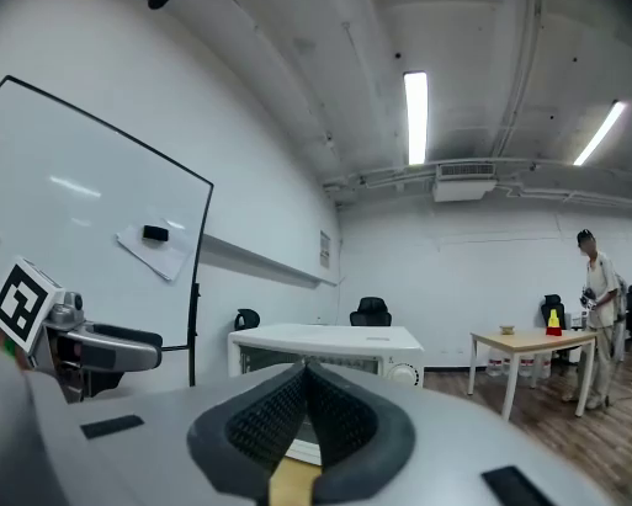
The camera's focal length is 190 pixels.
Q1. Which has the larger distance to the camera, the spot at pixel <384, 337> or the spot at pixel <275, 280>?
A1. The spot at pixel <275, 280>

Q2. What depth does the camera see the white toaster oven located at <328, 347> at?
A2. 0.32 meters

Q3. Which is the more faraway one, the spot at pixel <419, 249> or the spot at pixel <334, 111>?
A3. The spot at pixel <419, 249>

